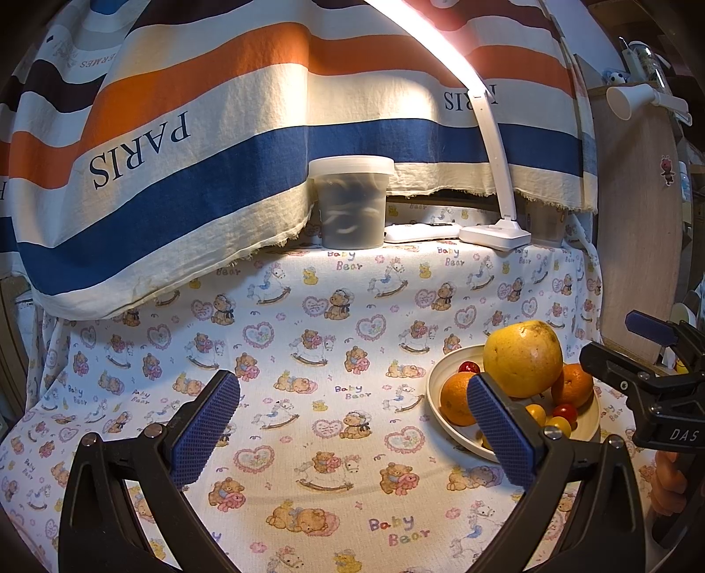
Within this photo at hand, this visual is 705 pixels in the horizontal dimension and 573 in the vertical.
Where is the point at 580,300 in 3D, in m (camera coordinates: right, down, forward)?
(0.433, 0.011, 0.376)

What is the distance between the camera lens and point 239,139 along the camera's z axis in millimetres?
209

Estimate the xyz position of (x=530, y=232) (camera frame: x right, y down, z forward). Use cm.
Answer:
(31.3, -10.8, 38.9)

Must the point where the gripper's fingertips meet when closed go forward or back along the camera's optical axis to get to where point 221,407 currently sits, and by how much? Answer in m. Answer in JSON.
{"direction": "back", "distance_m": 0.046}

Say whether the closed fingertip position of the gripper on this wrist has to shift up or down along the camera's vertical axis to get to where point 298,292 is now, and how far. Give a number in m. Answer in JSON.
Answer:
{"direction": "up", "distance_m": 0.037}

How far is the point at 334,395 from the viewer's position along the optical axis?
0.906ft

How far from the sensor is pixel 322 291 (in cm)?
28.9

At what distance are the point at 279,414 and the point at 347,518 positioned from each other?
13.2cm

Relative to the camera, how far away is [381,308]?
1.024 ft

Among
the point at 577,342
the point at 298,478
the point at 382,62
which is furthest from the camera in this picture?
the point at 577,342

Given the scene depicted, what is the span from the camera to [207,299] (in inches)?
10.60

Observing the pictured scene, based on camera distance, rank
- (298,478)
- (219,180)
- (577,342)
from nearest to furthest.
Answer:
(298,478) < (219,180) < (577,342)

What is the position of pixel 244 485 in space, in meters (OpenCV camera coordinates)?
(-0.082, 0.147, 0.157)

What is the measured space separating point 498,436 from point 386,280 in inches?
9.28

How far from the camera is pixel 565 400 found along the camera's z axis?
191mm

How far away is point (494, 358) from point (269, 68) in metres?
0.36

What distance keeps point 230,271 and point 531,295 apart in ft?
1.39

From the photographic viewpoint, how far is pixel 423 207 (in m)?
0.41

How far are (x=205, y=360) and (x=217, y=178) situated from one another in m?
0.20

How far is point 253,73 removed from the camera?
189 millimetres

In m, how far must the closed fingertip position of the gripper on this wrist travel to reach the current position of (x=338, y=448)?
0.12

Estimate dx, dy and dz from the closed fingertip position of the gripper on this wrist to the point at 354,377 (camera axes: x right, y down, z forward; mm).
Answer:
(4, 62, 175)

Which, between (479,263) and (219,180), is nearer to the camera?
(219,180)

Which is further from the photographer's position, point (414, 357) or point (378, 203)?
point (414, 357)

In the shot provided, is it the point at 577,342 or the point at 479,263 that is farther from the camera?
the point at 577,342

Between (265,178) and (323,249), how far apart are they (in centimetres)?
10.5

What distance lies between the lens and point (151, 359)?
262 millimetres
